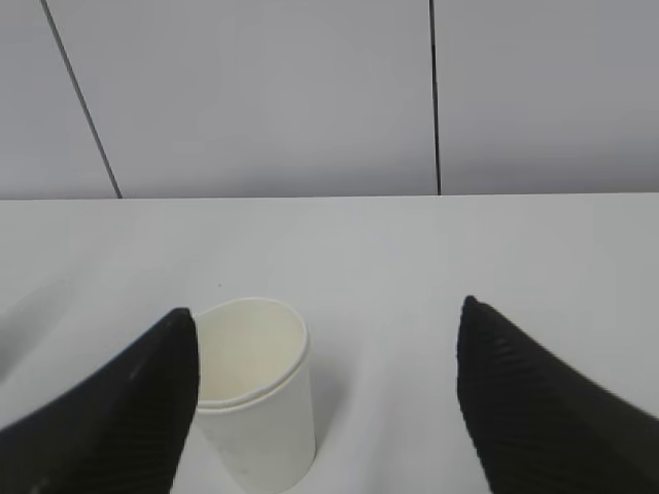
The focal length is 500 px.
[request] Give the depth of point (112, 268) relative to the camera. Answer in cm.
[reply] about 50.6 centimeters
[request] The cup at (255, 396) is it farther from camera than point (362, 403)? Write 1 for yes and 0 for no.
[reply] 0
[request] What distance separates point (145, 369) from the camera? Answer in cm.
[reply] about 8.8 centimeters
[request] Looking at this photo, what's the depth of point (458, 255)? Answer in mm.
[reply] about 441 millimeters
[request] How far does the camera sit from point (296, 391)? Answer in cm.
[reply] about 25.0 centimeters
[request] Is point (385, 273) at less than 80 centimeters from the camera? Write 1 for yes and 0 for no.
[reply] 1
